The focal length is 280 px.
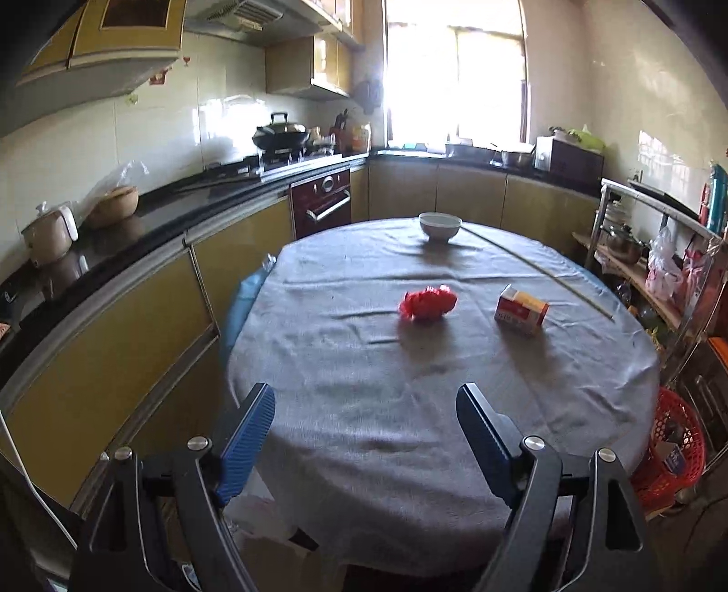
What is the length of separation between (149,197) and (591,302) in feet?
4.635

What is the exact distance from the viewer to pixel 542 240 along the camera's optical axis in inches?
58.16

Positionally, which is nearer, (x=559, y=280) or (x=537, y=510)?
(x=537, y=510)

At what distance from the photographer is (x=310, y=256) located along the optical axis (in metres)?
0.637

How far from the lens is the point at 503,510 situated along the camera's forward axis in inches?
7.36

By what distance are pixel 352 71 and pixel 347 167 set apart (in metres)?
1.264

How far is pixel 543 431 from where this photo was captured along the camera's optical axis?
250 millimetres

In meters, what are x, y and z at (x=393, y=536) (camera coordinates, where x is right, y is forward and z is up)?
(0.026, 0.186, -0.197)

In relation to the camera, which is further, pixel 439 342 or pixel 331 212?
pixel 331 212

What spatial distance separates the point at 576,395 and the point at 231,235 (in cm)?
73.1

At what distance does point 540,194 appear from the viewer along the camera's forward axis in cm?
134.7

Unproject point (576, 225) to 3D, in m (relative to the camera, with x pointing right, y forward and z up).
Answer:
(1.359, 1.337, 0.555)

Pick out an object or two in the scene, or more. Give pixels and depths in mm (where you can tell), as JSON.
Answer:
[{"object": "dark counter", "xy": [159, 219], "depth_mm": 446}, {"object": "red mesh basket", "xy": [669, 449]}, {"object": "grey cloth", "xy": [410, 410], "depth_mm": 295}, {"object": "white bowl", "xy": [440, 226], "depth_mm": 660}, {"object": "small orange-and-white carton", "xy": [521, 311], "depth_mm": 386}, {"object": "metal shelf rack", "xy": [704, 284]}]

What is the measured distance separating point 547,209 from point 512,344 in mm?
1514

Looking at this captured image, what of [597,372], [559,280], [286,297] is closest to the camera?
[597,372]

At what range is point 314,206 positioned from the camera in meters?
0.968

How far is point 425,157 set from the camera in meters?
1.466

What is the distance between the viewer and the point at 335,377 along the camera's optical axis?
337mm
